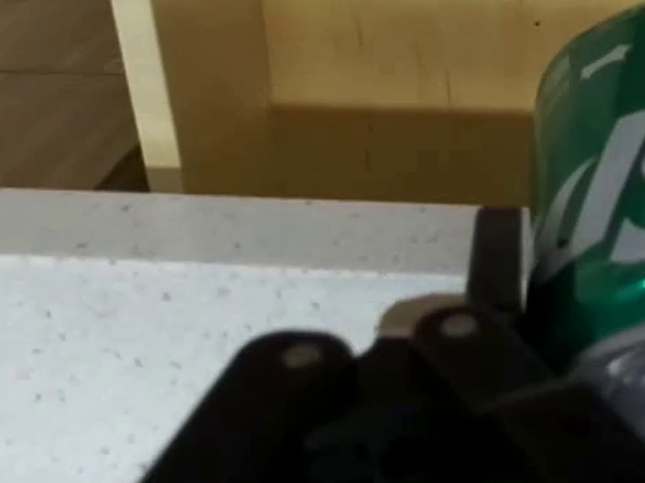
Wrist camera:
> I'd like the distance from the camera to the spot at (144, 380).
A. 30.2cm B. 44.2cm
A
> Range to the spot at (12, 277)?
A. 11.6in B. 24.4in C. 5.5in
A
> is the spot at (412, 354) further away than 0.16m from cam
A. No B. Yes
A
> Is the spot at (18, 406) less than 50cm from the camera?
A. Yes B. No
A
